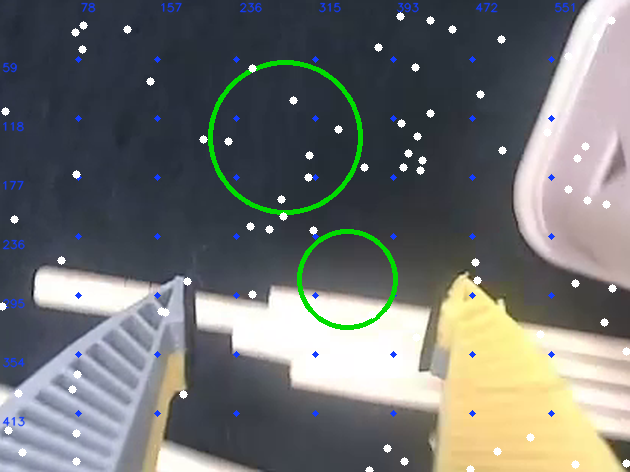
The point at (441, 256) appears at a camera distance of 17.1 cm.
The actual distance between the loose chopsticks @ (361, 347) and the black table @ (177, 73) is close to 7.9 cm.
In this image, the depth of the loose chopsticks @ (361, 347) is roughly 17.2 cm.
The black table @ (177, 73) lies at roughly 15.5 cm from the camera.
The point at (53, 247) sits 15.8 cm from the camera.
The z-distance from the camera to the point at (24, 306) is 16.0 cm.
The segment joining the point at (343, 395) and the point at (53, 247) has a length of 7.9 cm.
